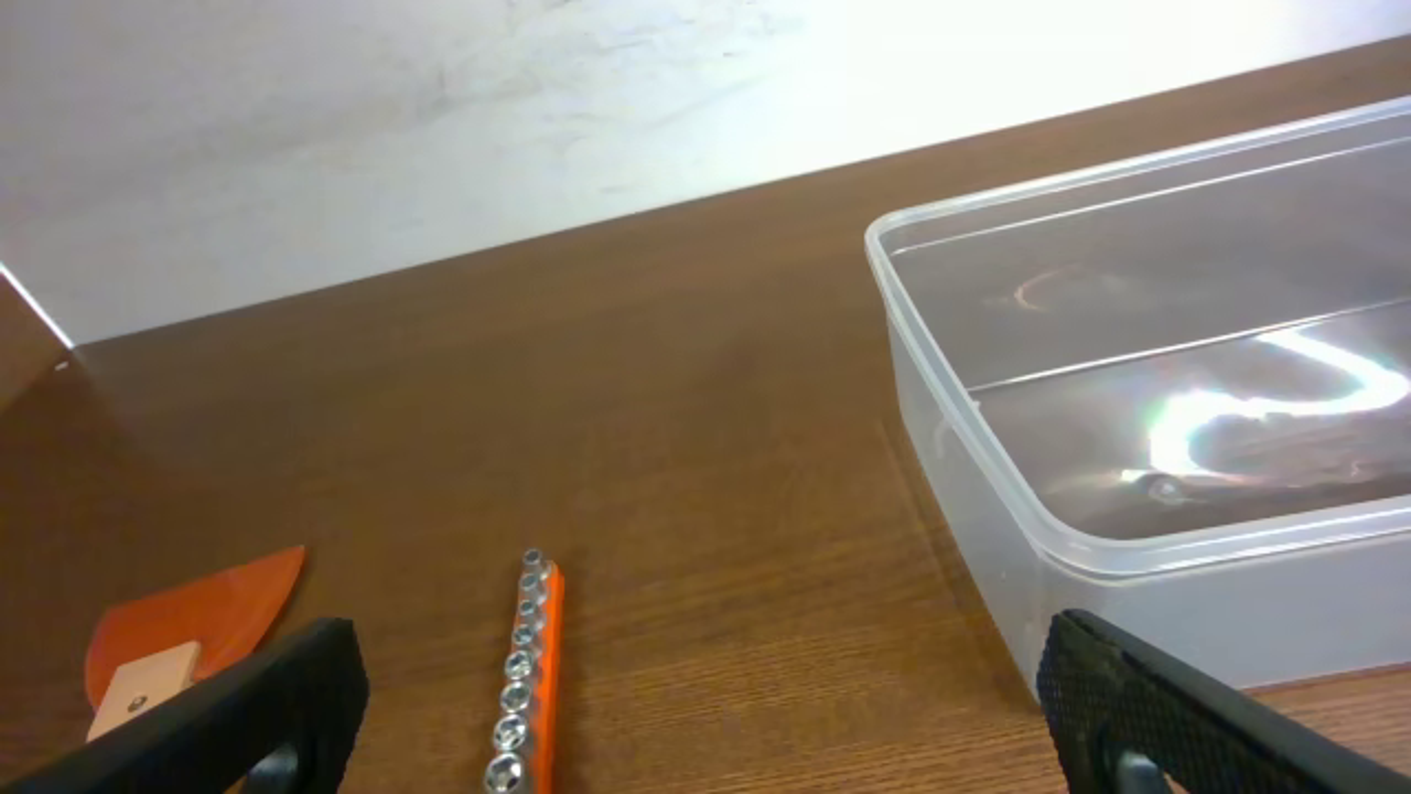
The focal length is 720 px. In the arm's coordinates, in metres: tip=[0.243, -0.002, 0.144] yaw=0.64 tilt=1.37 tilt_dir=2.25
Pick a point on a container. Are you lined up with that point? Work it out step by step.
Container: pixel (1149, 305)
Spot straight below the gripper: below the image
Gap right in the image ≈ 0.182 m
Gap up in the image ≈ 0.230 m
Image right, in the arm's axes = (cos(yaw), sin(yaw)) = (cos(0.64), sin(0.64)) = (0.802, 0.597)
Image up, in the arm's axes = (-sin(yaw), cos(yaw)) = (-0.597, 0.802)
Move = gap right · image right + gap up · image up = 0.182 · (0.802, 0.597) + 0.230 · (-0.597, 0.802) = (0.009, 0.293) m
Target = tip + move = (0.243, -0.002) + (0.009, 0.293) = (0.252, 0.291) m
Distance to move = √(0.009² + 0.293²) = 0.293 m
Lined up (within 0.02 m)? 0.293 ≥ 0.02, so no
